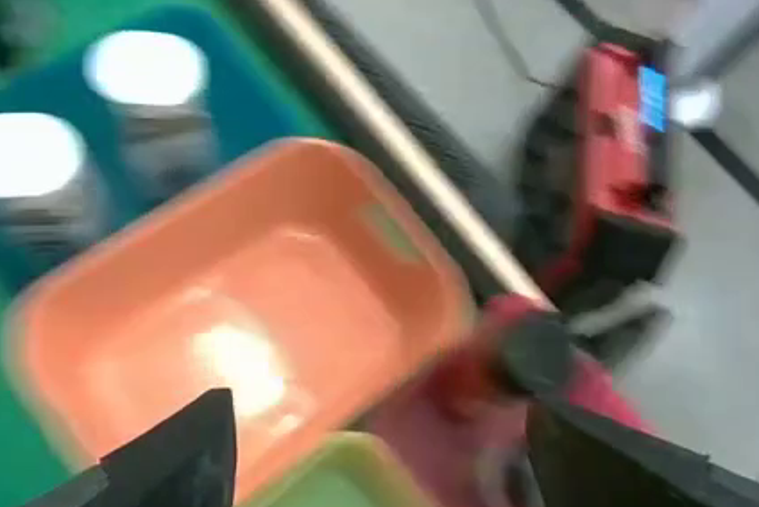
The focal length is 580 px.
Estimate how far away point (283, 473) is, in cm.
29.4
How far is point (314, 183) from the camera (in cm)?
35.1
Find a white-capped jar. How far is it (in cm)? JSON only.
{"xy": [17, 162], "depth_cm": 26.4}
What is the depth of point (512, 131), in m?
1.514
